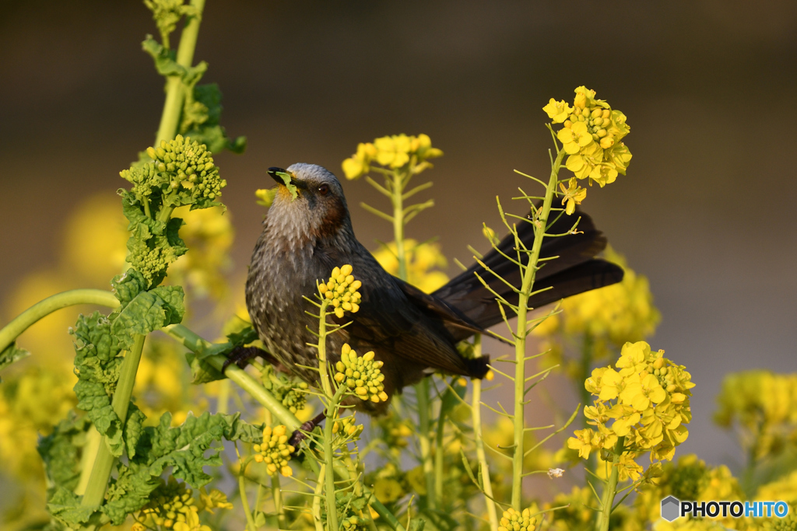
How much distance lies between the tall flowering stalk seen at [585, 163] and the green leaf seen at [172, 455], point to point? Round it. Use a full sentence. The segment joining the tall flowering stalk seen at [585, 163] and the green leaf seen at [172, 455] has a length of 12 inches.
Range to the green leaf seen at [172, 455]? Round it. Use a full sentence. The green leaf seen at [172, 455] has a depth from the camera of 26 inches.
Estimate the distance that separates pixel [202, 440] and pixel [343, 431]. Round it. Use a full sentence. The direct distance between pixel [202, 440] and pixel [343, 431] works out to 4 inches.
Estimate the true distance between pixel [161, 374] and pixel [154, 319]. Round it. Tell me briefly. From pixel [161, 374] to pixel [154, 319] it is 13 inches.
